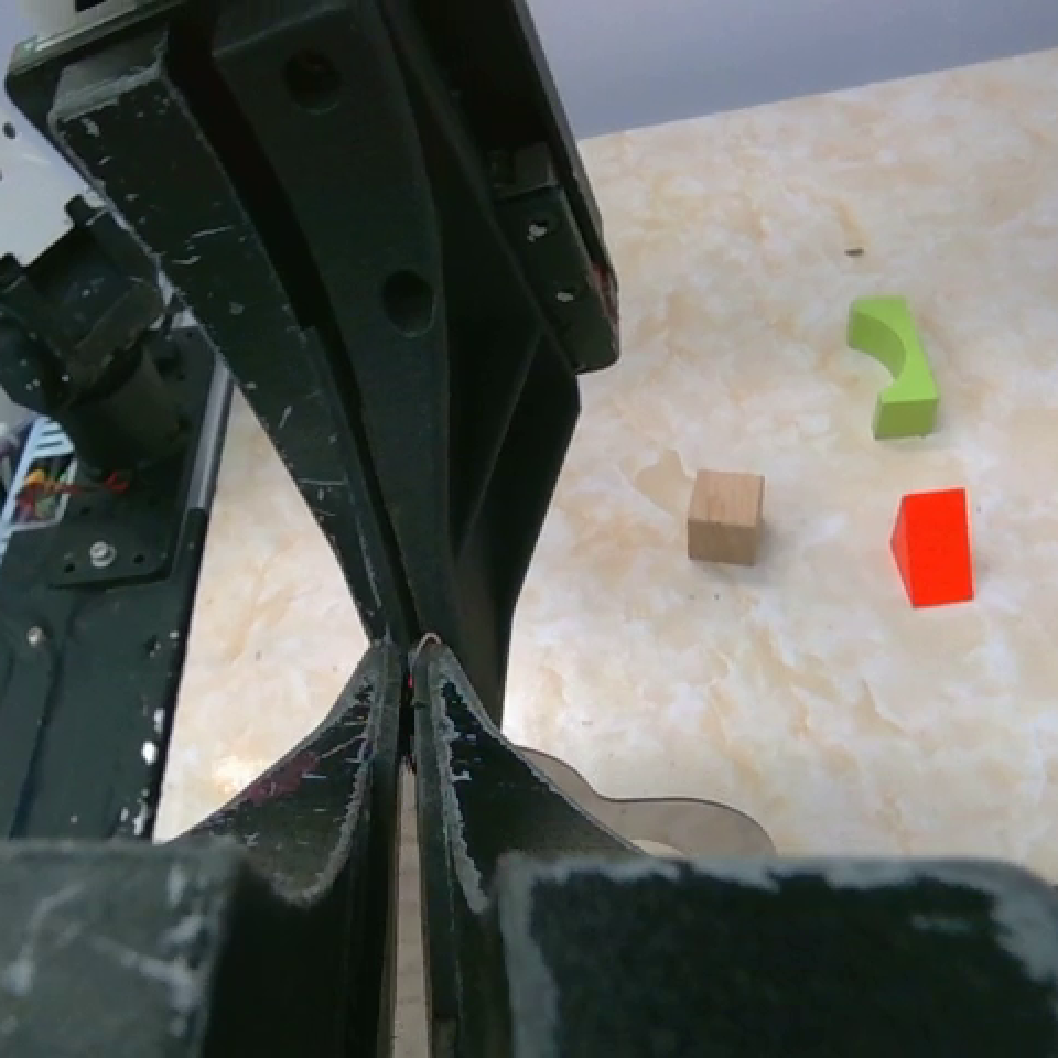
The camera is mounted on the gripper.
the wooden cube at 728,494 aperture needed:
3.1 cm.
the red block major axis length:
4.7 cm.
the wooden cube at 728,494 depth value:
42.3 cm.
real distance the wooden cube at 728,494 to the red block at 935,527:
8.5 cm.
